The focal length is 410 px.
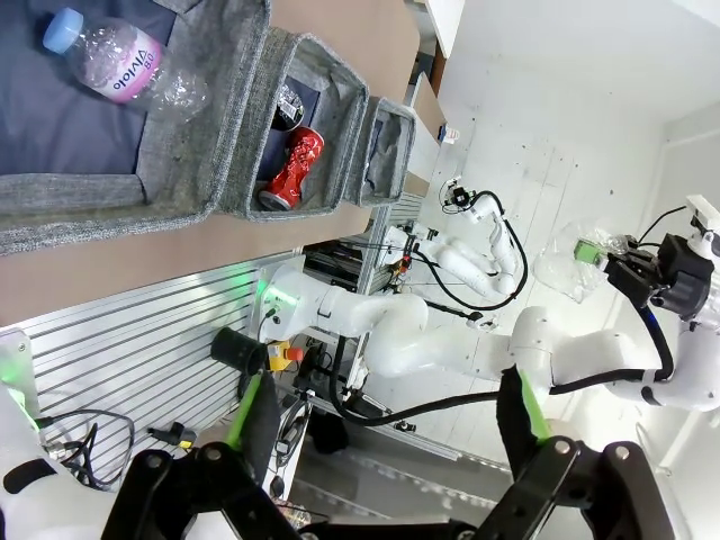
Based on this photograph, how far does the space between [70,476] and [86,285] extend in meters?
0.188

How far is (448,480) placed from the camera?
11.567 feet

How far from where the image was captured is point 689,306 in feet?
1.252

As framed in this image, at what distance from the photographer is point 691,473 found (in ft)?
4.631

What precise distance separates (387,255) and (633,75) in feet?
8.004

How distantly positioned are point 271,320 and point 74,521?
2.593 ft

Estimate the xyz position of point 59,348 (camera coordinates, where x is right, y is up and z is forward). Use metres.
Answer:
(-0.418, -0.098, 0.442)

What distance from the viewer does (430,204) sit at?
3285mm

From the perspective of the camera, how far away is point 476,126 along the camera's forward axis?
3.281m

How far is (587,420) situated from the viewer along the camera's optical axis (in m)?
2.982

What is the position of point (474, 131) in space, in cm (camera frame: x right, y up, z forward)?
(94.9, 125.6, 329.6)

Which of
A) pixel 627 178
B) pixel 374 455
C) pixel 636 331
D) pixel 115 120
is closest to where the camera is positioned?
pixel 115 120

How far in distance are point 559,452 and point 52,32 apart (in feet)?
1.152

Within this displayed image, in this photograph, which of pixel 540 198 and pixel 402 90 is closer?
pixel 402 90

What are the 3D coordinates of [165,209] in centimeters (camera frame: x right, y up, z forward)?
(-18.0, 6.0, 33.7)

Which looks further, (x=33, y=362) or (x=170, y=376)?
(x=170, y=376)

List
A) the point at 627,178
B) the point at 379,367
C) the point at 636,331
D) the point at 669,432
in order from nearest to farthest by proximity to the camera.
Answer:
the point at 379,367 < the point at 669,432 < the point at 636,331 < the point at 627,178

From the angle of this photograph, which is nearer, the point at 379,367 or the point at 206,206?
the point at 206,206

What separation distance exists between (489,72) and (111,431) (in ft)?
11.883

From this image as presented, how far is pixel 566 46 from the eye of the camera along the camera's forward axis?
2483 millimetres

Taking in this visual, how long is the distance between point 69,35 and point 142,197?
182 millimetres

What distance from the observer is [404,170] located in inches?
39.43

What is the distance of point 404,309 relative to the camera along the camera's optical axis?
94.6 centimetres
